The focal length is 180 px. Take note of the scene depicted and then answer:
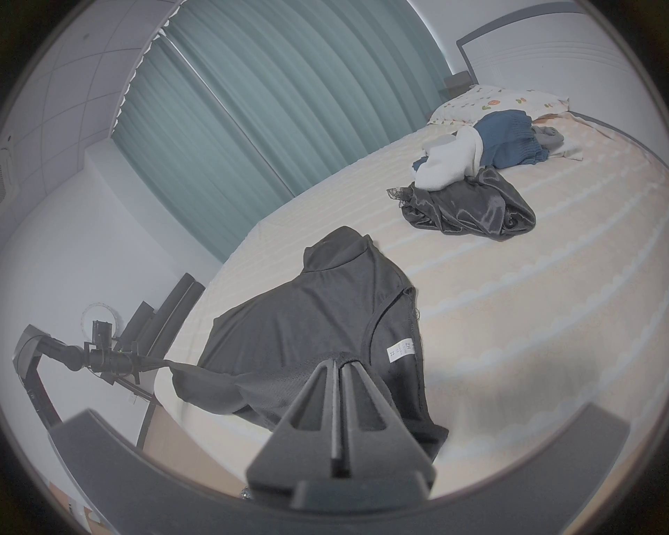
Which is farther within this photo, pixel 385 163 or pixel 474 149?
pixel 385 163

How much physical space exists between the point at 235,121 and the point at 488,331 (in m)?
1.908

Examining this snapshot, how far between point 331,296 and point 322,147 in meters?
1.414

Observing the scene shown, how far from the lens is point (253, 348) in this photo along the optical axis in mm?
341

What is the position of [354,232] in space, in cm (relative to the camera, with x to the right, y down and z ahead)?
(4.5, -8.0, 40.6)

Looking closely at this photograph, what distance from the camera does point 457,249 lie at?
0.241 meters

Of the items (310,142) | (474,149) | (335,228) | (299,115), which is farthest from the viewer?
(310,142)

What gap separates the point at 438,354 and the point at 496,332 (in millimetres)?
67

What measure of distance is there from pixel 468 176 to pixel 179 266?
2809 mm

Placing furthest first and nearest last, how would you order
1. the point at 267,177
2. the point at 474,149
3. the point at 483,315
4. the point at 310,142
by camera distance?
the point at 267,177, the point at 310,142, the point at 474,149, the point at 483,315

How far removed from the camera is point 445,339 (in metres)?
0.174

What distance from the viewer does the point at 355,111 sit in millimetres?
1072

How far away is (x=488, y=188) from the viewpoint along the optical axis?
21.3 cm

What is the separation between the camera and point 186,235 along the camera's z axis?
6.747 ft

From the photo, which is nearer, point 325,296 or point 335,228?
point 325,296

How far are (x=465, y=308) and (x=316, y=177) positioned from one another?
158.6cm

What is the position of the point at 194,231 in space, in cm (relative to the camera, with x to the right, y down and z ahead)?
(-191.0, -49.9, 207.2)

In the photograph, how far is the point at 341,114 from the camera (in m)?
1.095

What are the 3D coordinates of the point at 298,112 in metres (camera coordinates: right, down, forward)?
(-0.273, -1.168, 1.093)

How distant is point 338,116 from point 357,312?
1459 mm

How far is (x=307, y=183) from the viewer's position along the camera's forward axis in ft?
5.037

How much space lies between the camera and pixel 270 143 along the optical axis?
1.286 meters

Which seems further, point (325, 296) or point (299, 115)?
point (299, 115)
